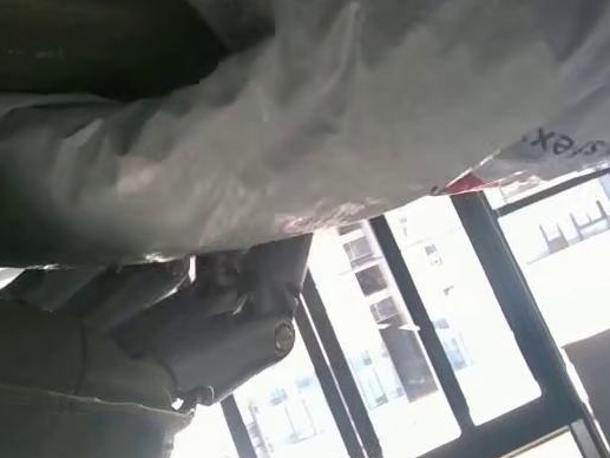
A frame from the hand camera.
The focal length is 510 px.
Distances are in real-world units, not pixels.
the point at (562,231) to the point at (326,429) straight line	5.3 feet
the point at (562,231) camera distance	9.3 feet
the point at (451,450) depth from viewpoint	8.2 feet
